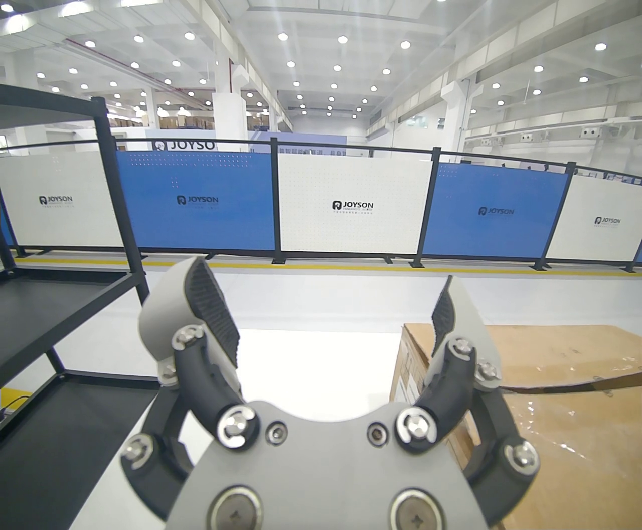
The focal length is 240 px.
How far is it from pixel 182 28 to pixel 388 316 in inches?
222.87

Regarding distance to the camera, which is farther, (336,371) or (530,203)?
(530,203)

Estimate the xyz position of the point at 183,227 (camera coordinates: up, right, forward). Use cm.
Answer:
(37.4, -140.4, 229.8)

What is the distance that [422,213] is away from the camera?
2.36 meters

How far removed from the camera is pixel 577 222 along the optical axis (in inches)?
91.69

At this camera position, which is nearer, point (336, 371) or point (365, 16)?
point (336, 371)

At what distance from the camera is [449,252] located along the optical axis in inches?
99.64

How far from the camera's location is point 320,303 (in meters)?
1.83

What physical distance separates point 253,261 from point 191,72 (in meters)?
4.83

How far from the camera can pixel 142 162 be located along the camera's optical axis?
2.05 meters

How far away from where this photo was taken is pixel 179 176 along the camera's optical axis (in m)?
2.12

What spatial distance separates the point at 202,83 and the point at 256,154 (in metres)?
4.29

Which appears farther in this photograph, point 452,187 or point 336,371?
point 452,187

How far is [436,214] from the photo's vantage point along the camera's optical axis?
2.36m

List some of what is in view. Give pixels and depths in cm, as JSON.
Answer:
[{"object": "box", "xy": [562, 361], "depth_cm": 23.0}, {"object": "black rack", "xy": [75, 302], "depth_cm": 41.6}]

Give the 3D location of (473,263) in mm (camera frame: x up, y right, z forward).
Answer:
(23, 1620, 2631)

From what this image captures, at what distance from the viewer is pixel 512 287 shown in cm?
217.4

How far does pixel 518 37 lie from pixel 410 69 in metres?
2.21
